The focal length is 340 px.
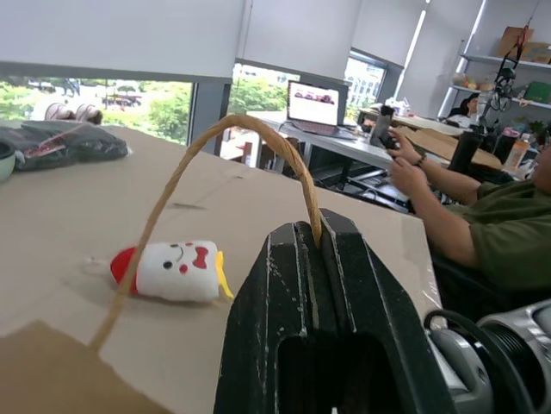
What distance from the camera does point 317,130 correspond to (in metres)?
1.49

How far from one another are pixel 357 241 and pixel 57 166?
606 millimetres

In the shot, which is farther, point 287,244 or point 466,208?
point 466,208

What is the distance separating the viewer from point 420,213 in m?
0.83

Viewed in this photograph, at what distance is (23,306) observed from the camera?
0.927 feet

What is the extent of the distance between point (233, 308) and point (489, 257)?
0.80 m

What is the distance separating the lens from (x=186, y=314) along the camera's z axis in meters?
0.32

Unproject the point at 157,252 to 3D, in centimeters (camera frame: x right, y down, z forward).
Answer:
(-11.3, 4.4, 32.3)

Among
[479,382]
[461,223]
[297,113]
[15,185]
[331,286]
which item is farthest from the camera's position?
[297,113]

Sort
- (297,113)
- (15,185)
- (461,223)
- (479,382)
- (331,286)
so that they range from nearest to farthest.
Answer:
(331,286)
(479,382)
(15,185)
(461,223)
(297,113)

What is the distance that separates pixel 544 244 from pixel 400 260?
378 mm

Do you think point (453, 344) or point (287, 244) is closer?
point (287, 244)

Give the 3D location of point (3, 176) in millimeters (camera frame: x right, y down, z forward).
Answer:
(-372, -42, 455)

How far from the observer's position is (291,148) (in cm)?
8.3

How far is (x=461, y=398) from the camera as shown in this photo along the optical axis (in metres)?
0.20

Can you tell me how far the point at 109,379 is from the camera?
0.24 meters

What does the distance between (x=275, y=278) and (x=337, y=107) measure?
5.525 feet

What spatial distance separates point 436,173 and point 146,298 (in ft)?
3.02

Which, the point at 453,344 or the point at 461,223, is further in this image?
the point at 461,223

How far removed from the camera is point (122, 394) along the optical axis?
0.23 metres

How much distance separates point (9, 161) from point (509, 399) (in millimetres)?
601

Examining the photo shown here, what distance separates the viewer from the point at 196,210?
1.680ft

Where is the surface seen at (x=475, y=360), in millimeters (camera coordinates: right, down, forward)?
(129, 99, 215)
